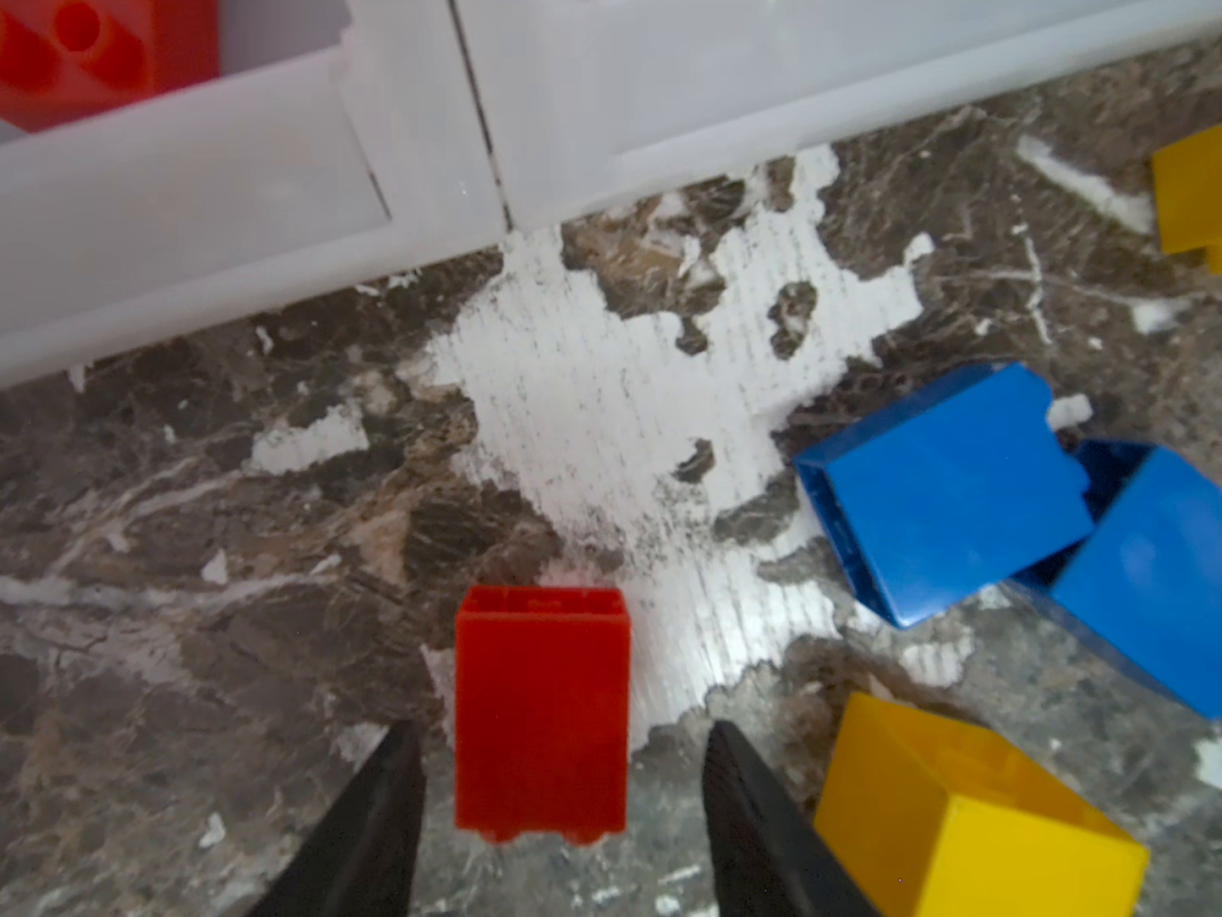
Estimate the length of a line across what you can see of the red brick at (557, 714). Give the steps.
Real size: about 3.1 cm
Edges: (454, 713), (629, 716)
Size in the image = sqrt((629 - 454)^2 + (716 - 713)^2) = 175 px
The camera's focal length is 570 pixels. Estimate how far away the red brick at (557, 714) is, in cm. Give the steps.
Distance = focal length * real size / size in the image = 570 * 3.1 / 175 = 10.1 cm
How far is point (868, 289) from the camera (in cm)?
11.4
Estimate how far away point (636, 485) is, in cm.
11.6
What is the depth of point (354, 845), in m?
0.068
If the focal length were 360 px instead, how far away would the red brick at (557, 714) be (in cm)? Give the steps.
Distance = focal length * real size / size in the image = 360 * 3.1 / 175 = 6.4 cm
